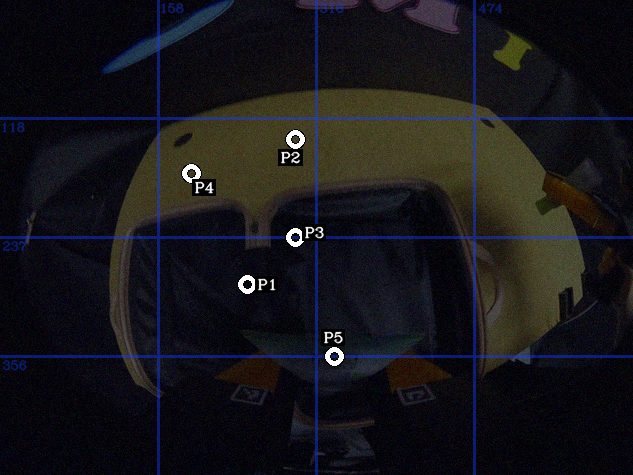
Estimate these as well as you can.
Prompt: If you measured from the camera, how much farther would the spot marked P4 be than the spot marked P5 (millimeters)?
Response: 289 mm

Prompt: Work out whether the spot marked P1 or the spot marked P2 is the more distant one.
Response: the spot marked P2

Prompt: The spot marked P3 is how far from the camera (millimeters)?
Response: 272 mm

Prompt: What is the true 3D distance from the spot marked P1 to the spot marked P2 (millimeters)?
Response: 315 mm

